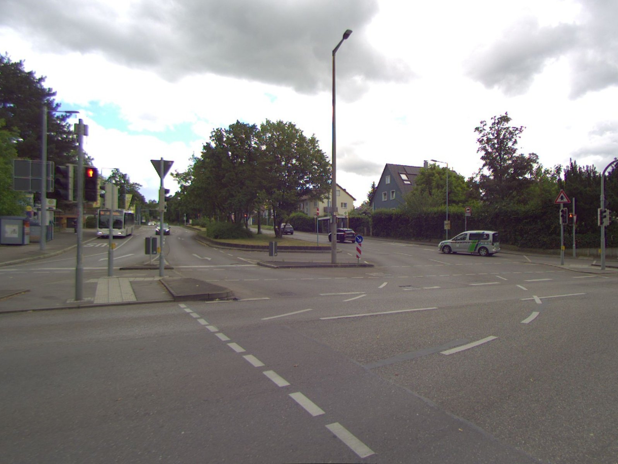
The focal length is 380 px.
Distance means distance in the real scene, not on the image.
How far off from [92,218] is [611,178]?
6741 cm

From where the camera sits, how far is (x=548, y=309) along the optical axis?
26.0 feet

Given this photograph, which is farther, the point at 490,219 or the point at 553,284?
the point at 490,219

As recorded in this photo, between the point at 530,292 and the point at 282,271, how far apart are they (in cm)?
915

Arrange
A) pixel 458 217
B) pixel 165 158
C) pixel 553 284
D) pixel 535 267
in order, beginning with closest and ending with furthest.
pixel 553 284 < pixel 165 158 < pixel 535 267 < pixel 458 217

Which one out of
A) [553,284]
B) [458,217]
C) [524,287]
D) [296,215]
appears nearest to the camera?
[524,287]

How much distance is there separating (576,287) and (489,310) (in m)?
6.20

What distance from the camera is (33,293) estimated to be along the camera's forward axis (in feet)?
32.0

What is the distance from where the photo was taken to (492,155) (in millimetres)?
33595

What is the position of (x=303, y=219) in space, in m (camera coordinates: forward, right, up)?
(77.41, -0.99, 2.53)

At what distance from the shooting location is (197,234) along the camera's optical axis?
46048mm

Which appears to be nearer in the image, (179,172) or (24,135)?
(24,135)

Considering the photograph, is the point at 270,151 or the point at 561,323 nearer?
the point at 561,323

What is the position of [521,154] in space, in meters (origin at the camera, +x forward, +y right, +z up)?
(33.05, 19.00, 6.68)

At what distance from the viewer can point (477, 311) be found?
760cm

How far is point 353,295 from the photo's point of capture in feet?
32.6

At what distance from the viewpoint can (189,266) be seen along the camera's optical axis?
666 inches

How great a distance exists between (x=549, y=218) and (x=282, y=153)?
76.8ft

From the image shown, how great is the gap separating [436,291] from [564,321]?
4.08 m

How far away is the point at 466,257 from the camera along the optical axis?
77.5 feet

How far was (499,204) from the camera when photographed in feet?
108

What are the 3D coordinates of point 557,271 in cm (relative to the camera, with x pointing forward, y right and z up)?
(1671, 1134, -173)

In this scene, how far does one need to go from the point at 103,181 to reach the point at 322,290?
8551mm
